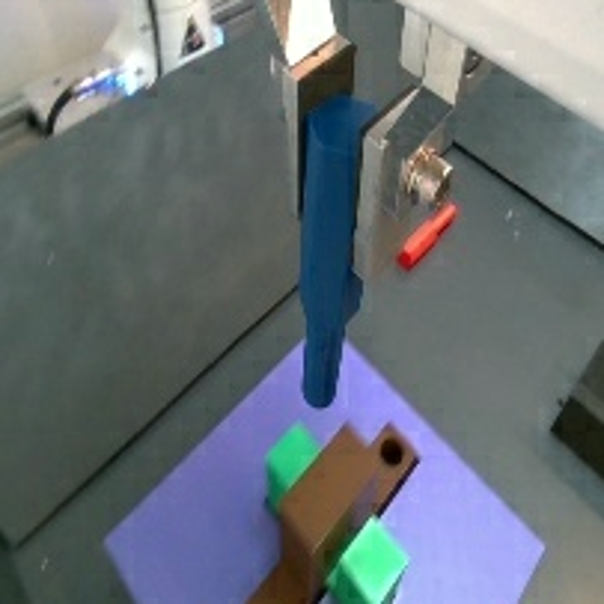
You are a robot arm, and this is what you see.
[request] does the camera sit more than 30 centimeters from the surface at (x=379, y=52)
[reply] Yes
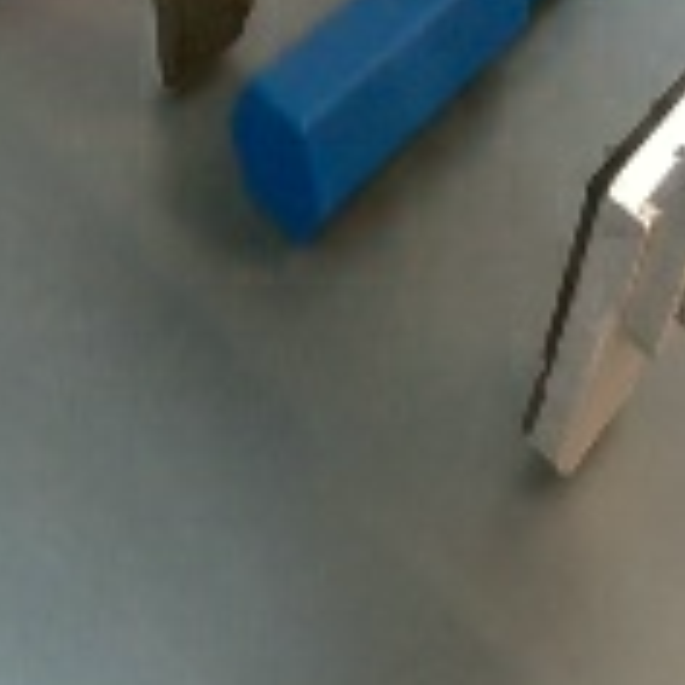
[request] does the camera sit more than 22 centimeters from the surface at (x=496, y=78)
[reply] No
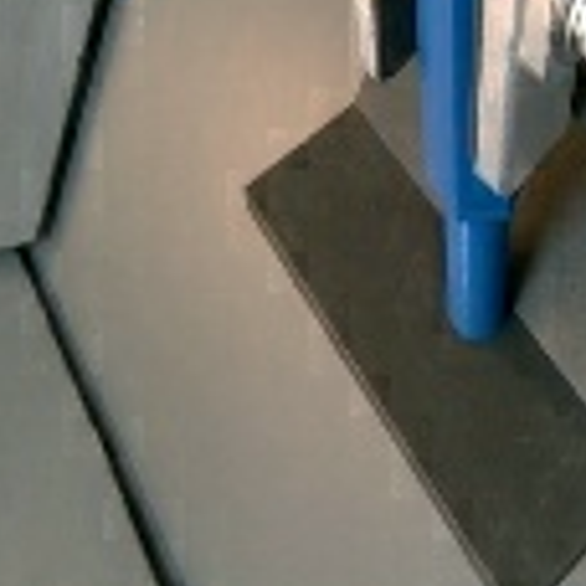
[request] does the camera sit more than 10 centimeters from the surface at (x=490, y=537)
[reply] Yes
